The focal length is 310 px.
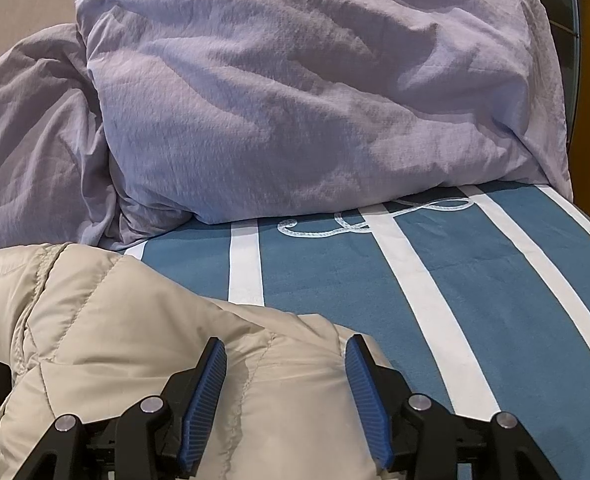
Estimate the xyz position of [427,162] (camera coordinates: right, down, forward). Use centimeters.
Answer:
(12.9, -7.7, 27.6)

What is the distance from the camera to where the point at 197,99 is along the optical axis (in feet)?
0.787

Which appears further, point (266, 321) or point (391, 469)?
point (266, 321)

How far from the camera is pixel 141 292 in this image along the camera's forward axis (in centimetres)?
11.8

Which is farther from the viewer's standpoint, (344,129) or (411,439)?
(344,129)

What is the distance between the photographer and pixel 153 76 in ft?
0.770

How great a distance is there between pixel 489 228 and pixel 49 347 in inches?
13.43

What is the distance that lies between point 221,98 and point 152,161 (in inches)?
3.54

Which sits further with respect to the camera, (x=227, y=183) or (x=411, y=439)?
(x=227, y=183)

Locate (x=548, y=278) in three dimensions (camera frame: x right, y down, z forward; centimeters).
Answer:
(22.0, 2.6, 19.7)

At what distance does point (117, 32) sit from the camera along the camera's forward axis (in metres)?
0.229

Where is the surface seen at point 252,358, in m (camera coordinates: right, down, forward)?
(-0.017, 0.048, 0.117)

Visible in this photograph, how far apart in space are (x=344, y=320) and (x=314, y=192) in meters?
0.129

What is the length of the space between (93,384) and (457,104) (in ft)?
1.195

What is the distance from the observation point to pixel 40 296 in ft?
0.357

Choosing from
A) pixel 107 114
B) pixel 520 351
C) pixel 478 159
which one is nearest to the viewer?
pixel 520 351

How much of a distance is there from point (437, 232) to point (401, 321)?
4.34 inches

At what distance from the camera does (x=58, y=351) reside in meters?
0.091

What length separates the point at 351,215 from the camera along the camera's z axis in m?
0.303

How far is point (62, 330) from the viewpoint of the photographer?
98mm

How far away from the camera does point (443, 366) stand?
163 mm

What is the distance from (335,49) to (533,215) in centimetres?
26.6

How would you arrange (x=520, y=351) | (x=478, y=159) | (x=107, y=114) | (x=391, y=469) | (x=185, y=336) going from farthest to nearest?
(x=478, y=159) > (x=107, y=114) > (x=520, y=351) > (x=185, y=336) > (x=391, y=469)
